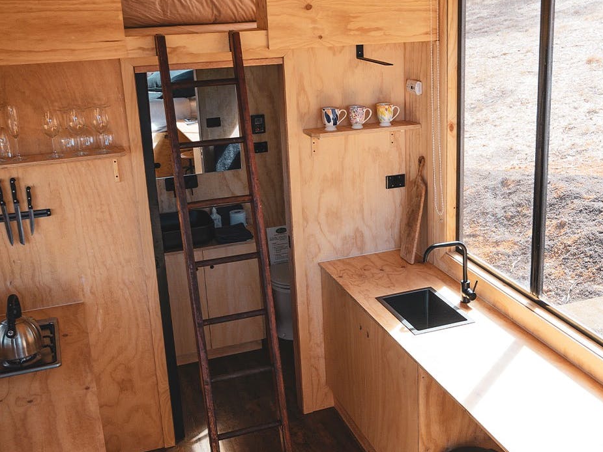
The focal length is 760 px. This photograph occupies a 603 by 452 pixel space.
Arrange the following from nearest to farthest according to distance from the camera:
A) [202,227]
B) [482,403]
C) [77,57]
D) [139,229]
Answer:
[482,403], [77,57], [139,229], [202,227]

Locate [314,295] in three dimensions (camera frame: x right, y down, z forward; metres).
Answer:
(0.08, 0.39, 4.32)

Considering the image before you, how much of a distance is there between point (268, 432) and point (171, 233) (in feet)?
4.84

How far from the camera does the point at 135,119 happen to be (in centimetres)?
381

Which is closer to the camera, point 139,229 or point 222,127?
point 139,229

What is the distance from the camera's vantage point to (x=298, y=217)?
4144mm

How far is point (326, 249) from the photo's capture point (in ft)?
14.0

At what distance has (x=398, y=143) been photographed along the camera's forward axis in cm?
417

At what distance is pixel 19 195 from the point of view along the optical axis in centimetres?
377

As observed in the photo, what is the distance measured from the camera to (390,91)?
4.11m

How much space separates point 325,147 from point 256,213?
31.1 inches

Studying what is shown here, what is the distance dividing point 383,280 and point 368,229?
414mm

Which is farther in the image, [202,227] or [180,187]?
[202,227]

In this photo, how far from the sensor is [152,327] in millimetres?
4110

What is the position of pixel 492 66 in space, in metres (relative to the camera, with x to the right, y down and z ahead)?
(0.88, -0.74, 3.43)

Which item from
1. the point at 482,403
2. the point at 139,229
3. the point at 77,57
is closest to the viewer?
the point at 482,403

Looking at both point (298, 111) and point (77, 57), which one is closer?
point (77, 57)

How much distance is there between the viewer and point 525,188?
3.40 metres

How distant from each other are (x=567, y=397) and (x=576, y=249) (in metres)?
0.63

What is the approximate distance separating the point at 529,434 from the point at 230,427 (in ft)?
7.45

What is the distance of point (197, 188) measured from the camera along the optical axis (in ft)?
17.4

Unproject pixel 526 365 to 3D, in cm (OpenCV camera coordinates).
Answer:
(90, 56, 300)

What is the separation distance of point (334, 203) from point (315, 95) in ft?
1.98
